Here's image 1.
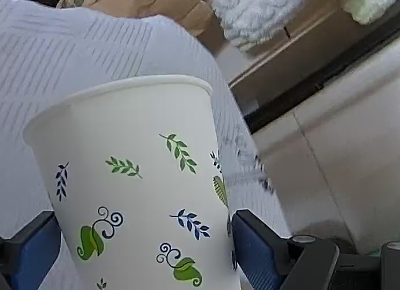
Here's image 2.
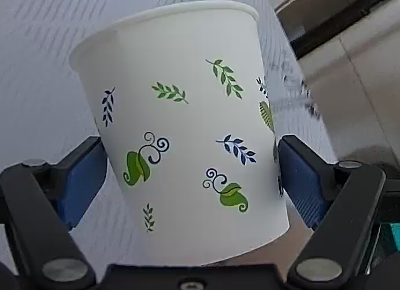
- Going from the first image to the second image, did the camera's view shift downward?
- yes
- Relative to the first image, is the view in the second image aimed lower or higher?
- lower
